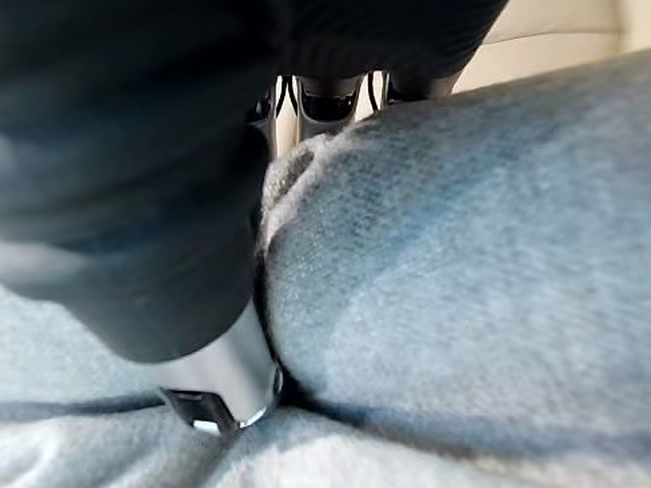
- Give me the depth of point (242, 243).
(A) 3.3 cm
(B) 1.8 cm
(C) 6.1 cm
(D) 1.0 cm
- C
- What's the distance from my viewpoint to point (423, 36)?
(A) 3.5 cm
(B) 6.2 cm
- B
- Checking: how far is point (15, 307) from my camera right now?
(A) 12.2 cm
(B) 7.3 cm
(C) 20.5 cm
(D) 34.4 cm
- B
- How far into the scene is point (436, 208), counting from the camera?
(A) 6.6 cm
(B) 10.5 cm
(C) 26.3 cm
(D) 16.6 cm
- A
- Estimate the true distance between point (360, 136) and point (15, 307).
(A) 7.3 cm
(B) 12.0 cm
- A
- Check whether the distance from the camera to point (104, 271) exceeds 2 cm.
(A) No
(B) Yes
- B
